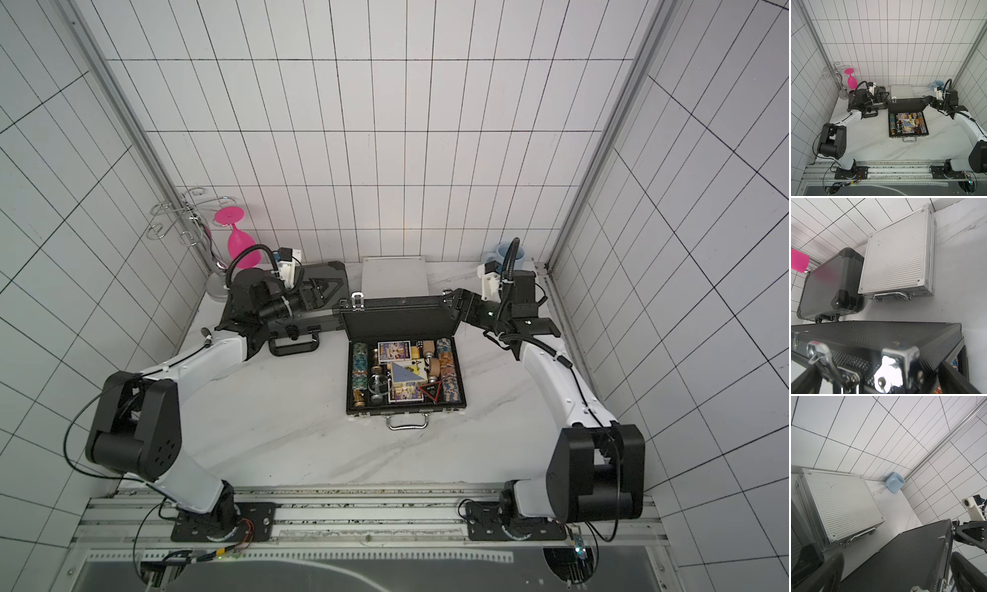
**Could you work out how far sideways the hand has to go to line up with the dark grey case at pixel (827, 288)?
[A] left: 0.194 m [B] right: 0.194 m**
[A]

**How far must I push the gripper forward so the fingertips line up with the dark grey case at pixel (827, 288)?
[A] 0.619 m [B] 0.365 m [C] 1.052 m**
[B]

